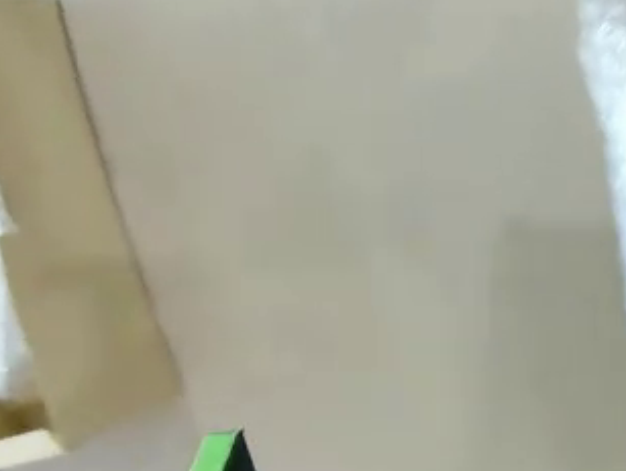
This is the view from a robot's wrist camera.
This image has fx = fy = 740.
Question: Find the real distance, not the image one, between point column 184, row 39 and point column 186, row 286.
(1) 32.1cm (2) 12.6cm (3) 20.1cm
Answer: 2

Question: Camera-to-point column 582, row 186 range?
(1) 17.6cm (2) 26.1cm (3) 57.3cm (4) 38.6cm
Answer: 2

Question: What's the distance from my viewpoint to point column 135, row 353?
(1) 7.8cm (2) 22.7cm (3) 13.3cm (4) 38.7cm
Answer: 4

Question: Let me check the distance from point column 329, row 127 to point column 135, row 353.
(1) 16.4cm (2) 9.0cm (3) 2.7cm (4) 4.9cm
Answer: 1

